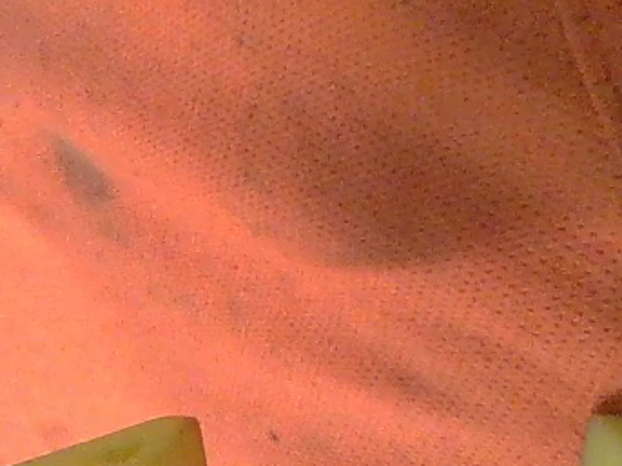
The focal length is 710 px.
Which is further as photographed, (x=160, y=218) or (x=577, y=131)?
(x=160, y=218)

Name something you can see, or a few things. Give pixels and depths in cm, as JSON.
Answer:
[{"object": "t-shirt", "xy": [343, 107], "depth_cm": 9.7}]

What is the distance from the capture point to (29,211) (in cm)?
19.5

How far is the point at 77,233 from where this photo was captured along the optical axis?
18.1cm

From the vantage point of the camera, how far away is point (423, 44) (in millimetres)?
82

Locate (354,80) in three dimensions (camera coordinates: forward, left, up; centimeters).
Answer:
(9.3, -0.6, 2.0)

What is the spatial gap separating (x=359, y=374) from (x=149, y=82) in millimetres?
62

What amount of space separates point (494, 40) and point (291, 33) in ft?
0.107

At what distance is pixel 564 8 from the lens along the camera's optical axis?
0.223 ft

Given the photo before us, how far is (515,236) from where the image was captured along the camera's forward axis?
8.3 cm

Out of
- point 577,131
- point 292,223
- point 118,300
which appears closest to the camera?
point 577,131

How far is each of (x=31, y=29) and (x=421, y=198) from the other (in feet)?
0.321

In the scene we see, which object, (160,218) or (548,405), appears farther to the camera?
(160,218)

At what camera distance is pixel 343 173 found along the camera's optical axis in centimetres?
10.1

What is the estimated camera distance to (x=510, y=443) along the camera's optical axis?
0.329 ft

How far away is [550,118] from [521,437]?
4.8 cm

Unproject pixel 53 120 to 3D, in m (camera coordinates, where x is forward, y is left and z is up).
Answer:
(0.159, 0.056, 0.025)

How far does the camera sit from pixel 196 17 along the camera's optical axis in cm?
11.0
